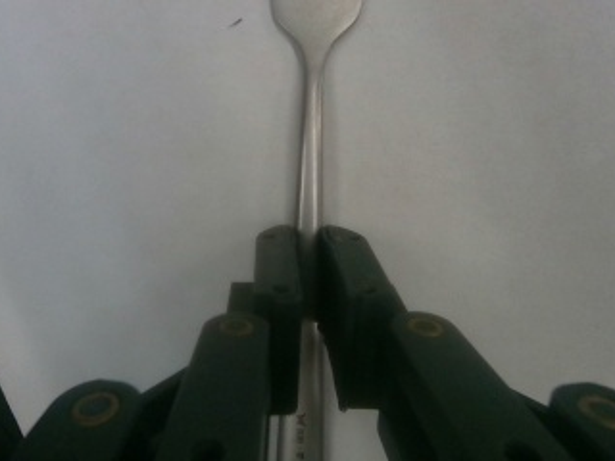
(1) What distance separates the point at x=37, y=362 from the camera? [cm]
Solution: Maybe 11.2 centimetres.
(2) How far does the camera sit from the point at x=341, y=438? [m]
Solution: Estimated at 0.099 metres.
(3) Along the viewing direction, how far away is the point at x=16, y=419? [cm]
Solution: About 11.4 centimetres.
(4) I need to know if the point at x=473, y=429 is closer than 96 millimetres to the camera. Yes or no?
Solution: yes
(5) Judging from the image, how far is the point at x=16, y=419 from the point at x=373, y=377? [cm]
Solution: Roughly 10.8 centimetres.
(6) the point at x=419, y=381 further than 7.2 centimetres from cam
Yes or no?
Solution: no
